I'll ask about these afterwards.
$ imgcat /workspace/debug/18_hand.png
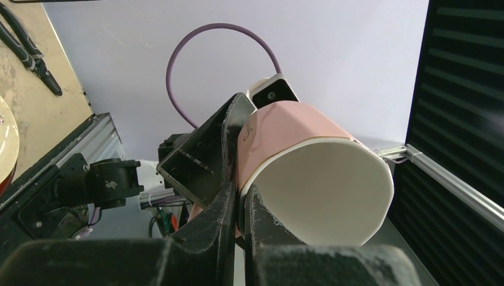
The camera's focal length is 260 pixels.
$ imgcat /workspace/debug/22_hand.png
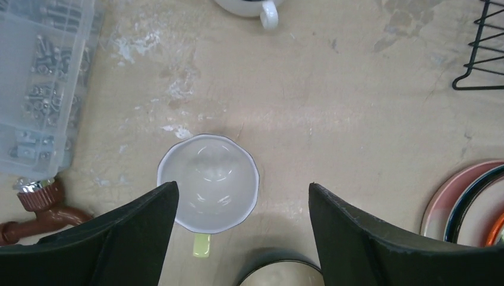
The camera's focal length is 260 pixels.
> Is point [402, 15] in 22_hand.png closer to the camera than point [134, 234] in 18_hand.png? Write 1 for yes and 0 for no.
1
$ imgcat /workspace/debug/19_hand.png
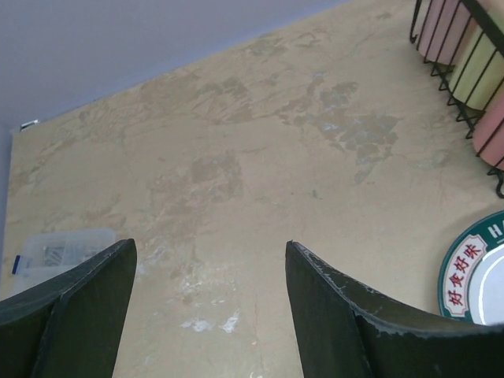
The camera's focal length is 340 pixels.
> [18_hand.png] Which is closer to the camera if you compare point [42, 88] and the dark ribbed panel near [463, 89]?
point [42, 88]
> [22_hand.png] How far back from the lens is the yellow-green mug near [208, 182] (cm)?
22.3 cm
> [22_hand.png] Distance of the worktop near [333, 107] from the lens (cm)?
32.8 cm
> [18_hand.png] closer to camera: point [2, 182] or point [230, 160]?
point [230, 160]
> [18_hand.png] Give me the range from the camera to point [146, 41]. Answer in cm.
64.8 cm
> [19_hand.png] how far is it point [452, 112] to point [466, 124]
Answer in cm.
2.4 cm
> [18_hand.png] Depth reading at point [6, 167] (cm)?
32.9 cm
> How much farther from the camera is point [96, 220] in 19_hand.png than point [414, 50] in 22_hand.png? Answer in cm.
16.6 cm
